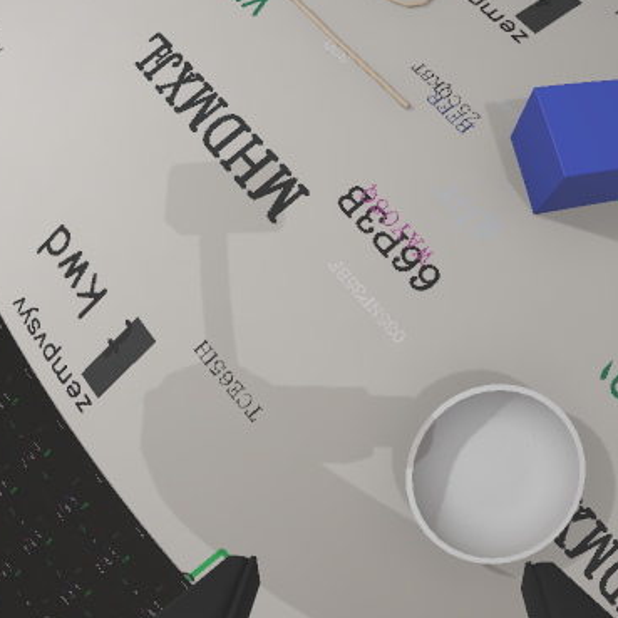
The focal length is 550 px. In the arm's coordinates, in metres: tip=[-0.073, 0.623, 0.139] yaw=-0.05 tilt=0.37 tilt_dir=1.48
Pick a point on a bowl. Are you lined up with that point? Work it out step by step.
Bowl: pixel (494, 474)
Going straight down, the gripper lands at: (389, 488)
Error right in the image ≈ 0.055 m
Error up in the image ≈ 0.009 m
Image right, in the arm's axes = (cos(yaw), sin(yaw)) = (cos(-0.05), sin(-0.05)) = (0.999, -0.050)
Image up, in the arm's axes = (-sin(yaw), cos(yaw)) = (0.050, 0.999)
Move = error right * image right + error up * image up = 0.055 * (0.999, -0.050) + 0.009 * (0.050, 0.999) = (0.055, 0.006) m
Goal = tip + move = (-0.073, 0.623) + (0.055, 0.006) = (-0.018, 0.629) m
Length of the move = sqrt(0.055^2 + 0.006^2) = 0.055 m
Lined up (within 0.02 m)? 0.055 >= 0.02, so no
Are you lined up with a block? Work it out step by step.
Block: pixel (613, 141)
Going straight down, the gripper lands at: (389, 488)
Error right in the image ≈ 0.105 m
Error up in the image ≈ 0.171 m
Image right, in the arm's axes = (cos(yaw), sin(yaw)) = (cos(-0.05), sin(-0.05)) = (0.999, -0.050)
Image up, in the arm's axes = (-sin(yaw), cos(yaw)) = (0.050, 0.999)
Move = error right * image right + error up * image up = 0.105 * (0.999, -0.050) + 0.171 * (0.050, 0.999) = (0.113, 0.166) m
Goal = tip + move = (-0.073, 0.623) + (0.113, 0.166) = (0.040, 0.789) m
Length of the move = sqrt(0.113^2 + 0.166^2) = 0.201 m
Lined up (within 0.02 m)? 0.201 >= 0.02, so no
